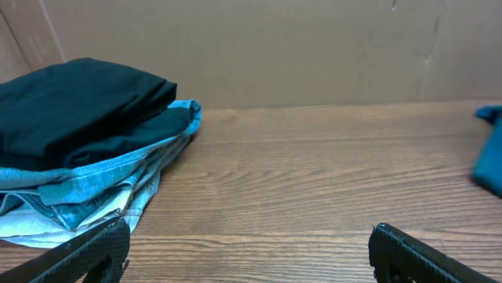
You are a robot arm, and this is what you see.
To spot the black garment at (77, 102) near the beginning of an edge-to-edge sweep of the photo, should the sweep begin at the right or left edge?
left

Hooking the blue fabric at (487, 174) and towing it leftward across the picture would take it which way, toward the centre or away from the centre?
toward the centre

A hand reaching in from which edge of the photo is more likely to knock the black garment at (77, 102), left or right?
left

